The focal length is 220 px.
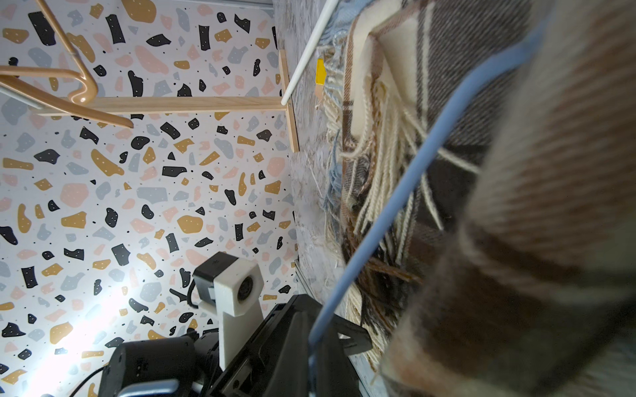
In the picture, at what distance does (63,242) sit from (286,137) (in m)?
0.63

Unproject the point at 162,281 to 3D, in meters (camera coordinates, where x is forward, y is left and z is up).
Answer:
(0.657, 0.444, -0.232)

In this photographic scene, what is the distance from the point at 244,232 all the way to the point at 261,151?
0.24 metres

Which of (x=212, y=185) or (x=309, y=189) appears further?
(x=212, y=185)

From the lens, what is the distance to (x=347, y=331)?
0.690 feet

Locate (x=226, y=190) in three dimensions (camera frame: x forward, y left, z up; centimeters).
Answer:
(66.3, 25.9, 1.9)

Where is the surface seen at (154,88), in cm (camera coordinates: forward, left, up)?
(55.4, 39.3, 25.3)

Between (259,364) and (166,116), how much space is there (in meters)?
0.61

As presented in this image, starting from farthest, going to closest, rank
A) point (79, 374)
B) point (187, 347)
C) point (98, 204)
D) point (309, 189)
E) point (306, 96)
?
point (79, 374) > point (98, 204) > point (309, 189) > point (306, 96) > point (187, 347)

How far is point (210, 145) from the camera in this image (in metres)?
0.62

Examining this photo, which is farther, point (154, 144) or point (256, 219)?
point (256, 219)

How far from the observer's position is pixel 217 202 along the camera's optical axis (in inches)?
26.10

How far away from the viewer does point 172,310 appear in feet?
2.24

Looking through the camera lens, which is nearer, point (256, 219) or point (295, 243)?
point (256, 219)

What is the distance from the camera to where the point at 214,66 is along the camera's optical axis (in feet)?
1.91

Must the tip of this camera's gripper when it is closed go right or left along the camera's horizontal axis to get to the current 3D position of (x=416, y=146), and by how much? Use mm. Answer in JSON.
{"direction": "right", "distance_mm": 68}

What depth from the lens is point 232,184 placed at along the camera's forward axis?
666mm

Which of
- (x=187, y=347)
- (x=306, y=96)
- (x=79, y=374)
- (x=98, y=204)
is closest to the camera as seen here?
(x=187, y=347)

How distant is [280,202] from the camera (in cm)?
72.4

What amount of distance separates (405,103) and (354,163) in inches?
2.61

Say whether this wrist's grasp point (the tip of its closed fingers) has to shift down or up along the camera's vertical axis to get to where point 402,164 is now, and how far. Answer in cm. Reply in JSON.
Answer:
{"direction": "up", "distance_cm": 7.2}

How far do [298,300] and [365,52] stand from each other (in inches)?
8.56

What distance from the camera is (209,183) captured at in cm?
64.4

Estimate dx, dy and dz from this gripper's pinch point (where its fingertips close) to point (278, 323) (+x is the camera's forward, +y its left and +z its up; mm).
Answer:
(116, 34, -61)

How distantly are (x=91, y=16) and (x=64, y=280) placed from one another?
1.969 feet

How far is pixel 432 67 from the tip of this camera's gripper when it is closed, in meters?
0.14

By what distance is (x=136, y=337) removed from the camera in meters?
0.66
